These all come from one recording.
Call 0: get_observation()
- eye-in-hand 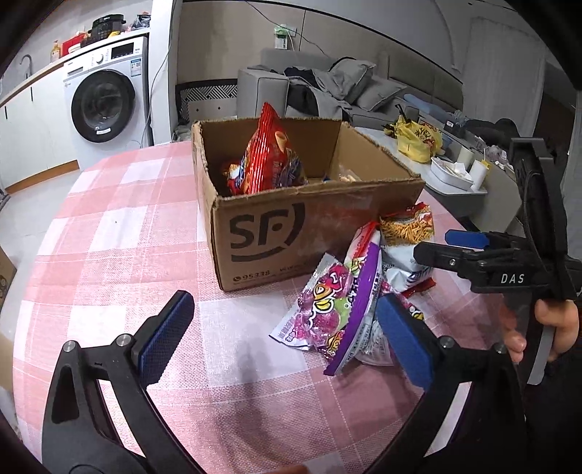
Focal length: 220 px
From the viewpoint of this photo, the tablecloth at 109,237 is 0.29 metres away.
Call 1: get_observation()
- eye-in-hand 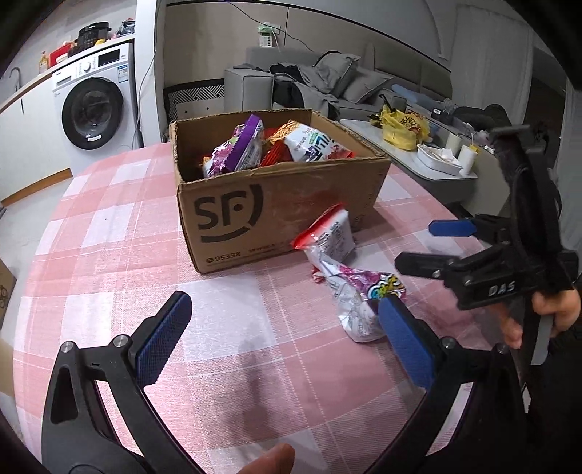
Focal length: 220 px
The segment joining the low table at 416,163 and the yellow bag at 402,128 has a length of 0.26 metres.
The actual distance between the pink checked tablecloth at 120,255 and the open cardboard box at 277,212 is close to 0.25 metres.
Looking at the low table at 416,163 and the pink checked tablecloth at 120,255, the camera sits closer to the pink checked tablecloth.
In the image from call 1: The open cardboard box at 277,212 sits 0.24 metres from the camera.
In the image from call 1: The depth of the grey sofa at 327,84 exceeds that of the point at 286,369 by 1.76 metres.
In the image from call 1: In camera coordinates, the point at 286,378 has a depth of 0.19 metres.
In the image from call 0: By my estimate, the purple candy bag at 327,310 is 0.19 metres from the camera.
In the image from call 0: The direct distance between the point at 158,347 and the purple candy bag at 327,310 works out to 0.16 metres.
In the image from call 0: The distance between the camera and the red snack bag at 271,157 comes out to 0.22 metres.
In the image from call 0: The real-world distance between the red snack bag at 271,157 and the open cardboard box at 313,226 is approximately 0.08 metres.
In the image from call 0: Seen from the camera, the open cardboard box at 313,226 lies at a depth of 0.23 metres.
